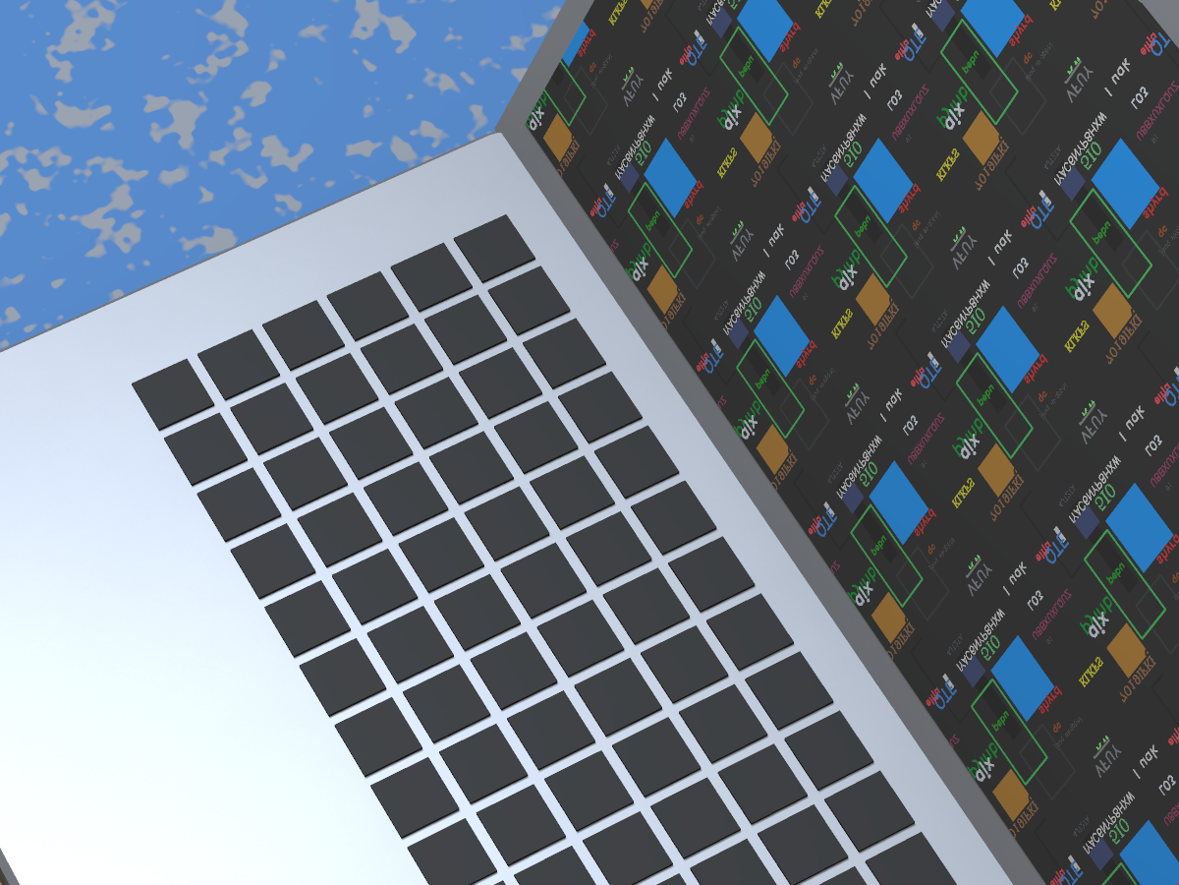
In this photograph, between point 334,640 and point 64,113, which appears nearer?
point 334,640

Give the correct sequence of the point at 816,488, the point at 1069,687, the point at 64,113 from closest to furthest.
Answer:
the point at 1069,687 < the point at 816,488 < the point at 64,113

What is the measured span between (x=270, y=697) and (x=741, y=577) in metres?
0.12

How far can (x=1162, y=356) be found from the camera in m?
0.87

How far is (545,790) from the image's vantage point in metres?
0.94

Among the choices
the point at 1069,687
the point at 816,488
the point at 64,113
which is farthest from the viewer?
the point at 64,113

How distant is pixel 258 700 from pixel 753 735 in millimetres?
122

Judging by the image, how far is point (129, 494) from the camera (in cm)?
98.6

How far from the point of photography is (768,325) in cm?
97.3

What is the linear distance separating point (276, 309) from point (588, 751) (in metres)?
0.15

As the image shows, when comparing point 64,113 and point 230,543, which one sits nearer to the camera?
point 230,543

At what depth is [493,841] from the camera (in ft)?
3.06

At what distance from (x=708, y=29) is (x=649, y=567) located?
0.449 feet

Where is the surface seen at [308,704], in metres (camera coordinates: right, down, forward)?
(-0.069, 0.065, 0.954)

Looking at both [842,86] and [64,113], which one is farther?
[64,113]

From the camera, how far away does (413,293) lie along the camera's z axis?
1.02 meters

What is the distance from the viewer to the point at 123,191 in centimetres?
105.3

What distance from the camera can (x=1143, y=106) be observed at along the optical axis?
2.844 ft

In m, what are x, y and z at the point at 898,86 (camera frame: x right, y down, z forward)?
(0.074, -0.085, 0.926)

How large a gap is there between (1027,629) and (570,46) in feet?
0.69

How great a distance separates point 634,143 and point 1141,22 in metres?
0.18

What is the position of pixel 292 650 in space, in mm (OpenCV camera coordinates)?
(-74, 52, 961)

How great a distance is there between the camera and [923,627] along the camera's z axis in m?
0.94
